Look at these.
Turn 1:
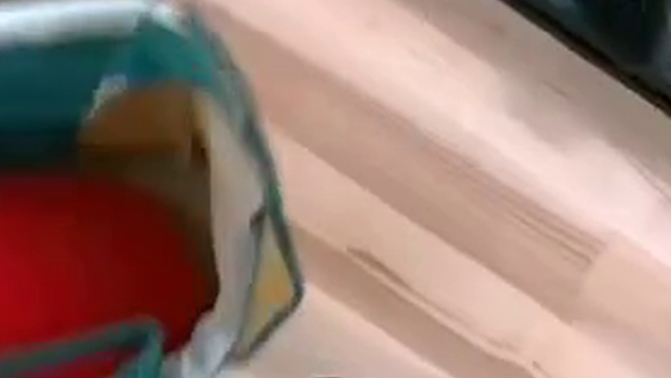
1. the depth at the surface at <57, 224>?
About 8.3 inches from the camera.
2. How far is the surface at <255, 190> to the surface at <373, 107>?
Straight line: 6.4 inches.
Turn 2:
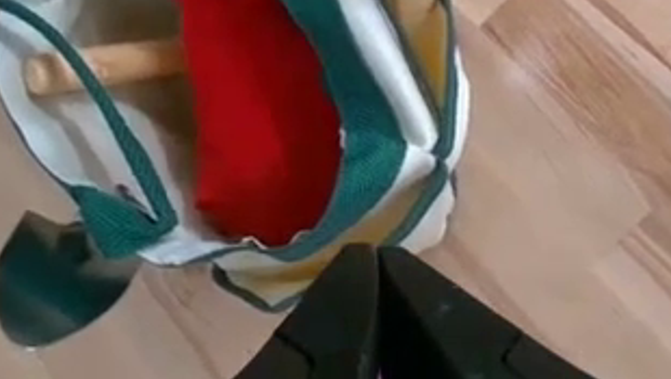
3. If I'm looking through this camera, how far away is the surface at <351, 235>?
9.4 inches, roughly.
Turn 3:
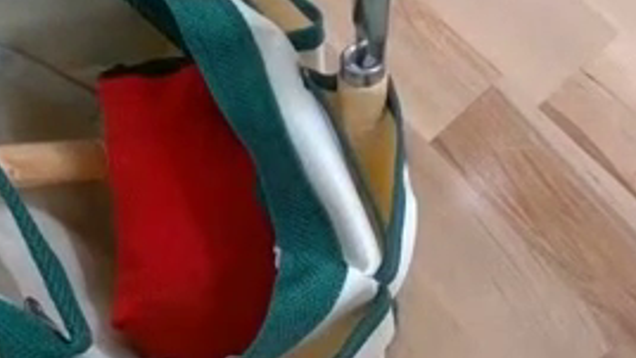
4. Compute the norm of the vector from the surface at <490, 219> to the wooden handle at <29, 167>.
Looks like 7.6 inches.
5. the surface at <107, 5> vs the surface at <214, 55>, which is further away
The surface at <107, 5> is further.
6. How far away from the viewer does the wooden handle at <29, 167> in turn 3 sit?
About 11.1 inches from the camera.
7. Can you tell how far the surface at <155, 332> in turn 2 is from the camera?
Maybe 15.5 inches.
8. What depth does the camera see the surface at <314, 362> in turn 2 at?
The depth is 2.7 inches.
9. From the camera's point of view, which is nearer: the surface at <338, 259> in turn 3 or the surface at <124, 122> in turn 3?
Going with the surface at <338, 259> in turn 3.
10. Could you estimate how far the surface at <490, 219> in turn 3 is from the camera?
Around 13.4 inches.
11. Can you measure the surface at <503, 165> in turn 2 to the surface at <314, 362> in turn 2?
Straight line: 11.0 inches.
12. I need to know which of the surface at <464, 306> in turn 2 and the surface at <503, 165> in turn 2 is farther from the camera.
The surface at <503, 165> in turn 2, it's more distant.
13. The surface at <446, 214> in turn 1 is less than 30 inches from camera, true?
yes
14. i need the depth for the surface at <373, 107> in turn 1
The surface at <373, 107> in turn 1 sits about 12.8 inches away.
